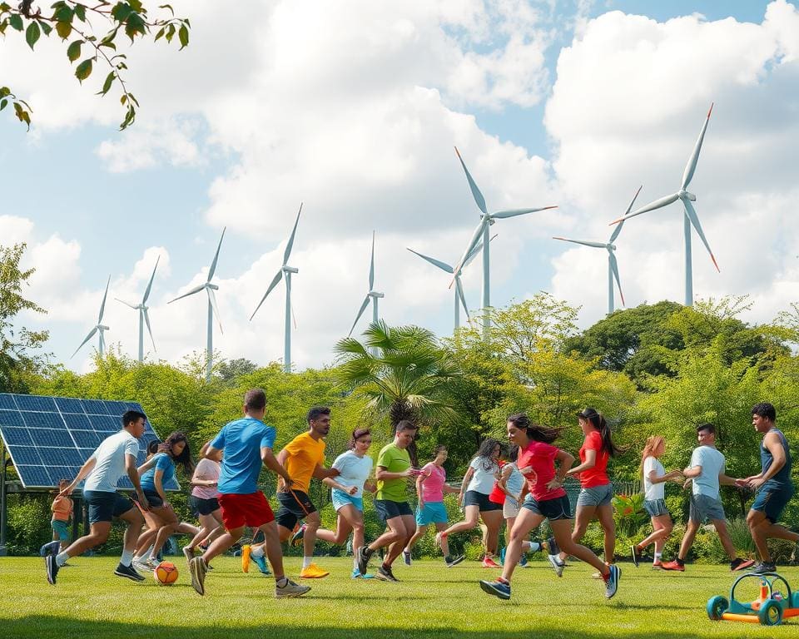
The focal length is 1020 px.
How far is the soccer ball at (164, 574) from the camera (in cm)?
1089.1
